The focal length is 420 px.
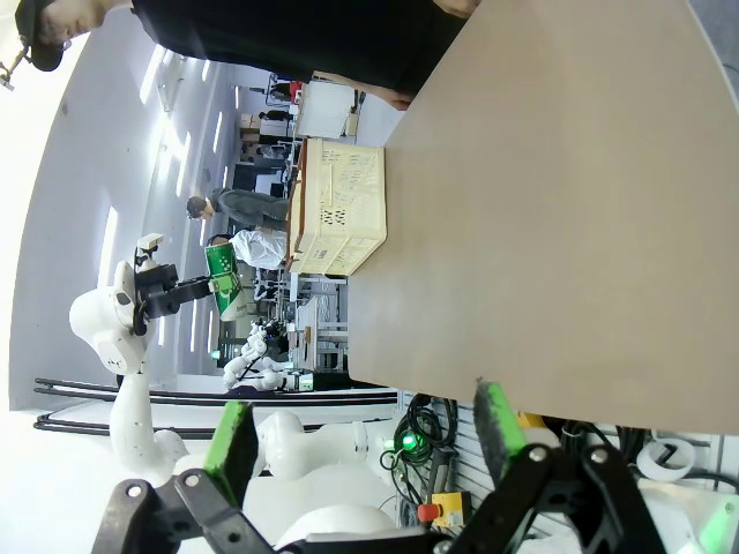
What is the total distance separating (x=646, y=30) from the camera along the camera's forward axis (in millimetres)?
258

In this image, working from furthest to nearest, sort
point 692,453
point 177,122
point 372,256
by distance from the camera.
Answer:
point 177,122
point 372,256
point 692,453

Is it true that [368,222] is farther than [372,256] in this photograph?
No

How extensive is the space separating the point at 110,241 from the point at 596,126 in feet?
13.390

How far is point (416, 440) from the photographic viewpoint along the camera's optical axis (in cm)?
98.4

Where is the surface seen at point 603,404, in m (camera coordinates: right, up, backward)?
(0.210, -0.107, -0.324)

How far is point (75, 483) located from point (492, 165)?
2.058 meters

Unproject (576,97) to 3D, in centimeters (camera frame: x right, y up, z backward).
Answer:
(21.3, 19.4, -36.2)

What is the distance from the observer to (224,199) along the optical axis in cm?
338.3

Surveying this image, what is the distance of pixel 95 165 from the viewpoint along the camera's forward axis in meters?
3.006

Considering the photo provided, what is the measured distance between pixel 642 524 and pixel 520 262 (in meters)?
0.424

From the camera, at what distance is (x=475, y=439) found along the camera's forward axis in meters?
0.791

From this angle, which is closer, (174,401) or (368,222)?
(368,222)

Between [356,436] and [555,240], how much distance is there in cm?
79.6

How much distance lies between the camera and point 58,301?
252.2 cm

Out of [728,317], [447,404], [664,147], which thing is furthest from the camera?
[447,404]

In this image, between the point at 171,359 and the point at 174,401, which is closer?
the point at 174,401

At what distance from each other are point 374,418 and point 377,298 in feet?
2.998

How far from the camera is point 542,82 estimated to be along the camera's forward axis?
417 millimetres

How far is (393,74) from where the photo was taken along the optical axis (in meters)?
0.875

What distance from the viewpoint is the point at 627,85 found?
0.293 m

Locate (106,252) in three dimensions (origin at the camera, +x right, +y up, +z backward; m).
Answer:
(-2.453, 0.312, -3.331)

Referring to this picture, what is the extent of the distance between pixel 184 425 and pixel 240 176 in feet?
16.546
